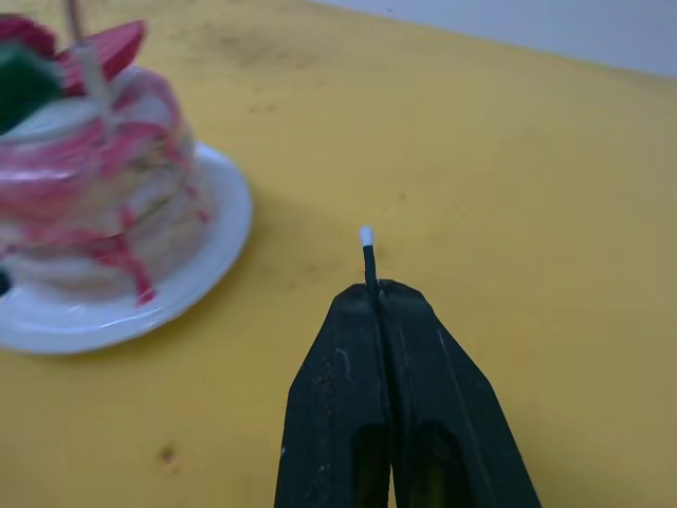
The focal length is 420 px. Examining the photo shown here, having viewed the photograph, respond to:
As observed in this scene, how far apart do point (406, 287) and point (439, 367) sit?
0.084 ft

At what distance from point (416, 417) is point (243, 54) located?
31.5 cm

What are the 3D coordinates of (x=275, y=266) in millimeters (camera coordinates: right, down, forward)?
(-29, 6, 184)

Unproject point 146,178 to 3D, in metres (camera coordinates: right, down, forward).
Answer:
(-0.065, -0.025, 0.138)

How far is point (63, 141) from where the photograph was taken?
12.1cm

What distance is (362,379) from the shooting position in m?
0.064

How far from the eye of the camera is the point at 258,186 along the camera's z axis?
215 millimetres

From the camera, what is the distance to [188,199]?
0.161 meters

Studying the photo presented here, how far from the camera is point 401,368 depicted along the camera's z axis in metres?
0.066

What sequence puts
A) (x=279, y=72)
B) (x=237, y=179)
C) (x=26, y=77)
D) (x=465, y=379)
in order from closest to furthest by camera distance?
(x=465, y=379) → (x=26, y=77) → (x=237, y=179) → (x=279, y=72)

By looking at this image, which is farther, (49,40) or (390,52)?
(390,52)

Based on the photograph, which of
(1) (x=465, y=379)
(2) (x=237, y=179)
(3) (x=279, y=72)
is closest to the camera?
(1) (x=465, y=379)

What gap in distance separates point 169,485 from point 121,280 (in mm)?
72

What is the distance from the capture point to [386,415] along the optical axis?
61 millimetres

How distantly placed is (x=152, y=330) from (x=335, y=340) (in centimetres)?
11.9

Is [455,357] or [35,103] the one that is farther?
[35,103]

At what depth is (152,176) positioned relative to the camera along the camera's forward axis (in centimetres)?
14.0

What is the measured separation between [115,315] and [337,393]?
0.397 ft

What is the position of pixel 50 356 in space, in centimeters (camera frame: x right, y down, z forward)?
(-11.1, 4.0, 15.6)

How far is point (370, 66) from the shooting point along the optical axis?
0.299m

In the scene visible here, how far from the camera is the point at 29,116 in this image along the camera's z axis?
4.74 inches

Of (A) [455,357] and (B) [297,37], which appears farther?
(B) [297,37]
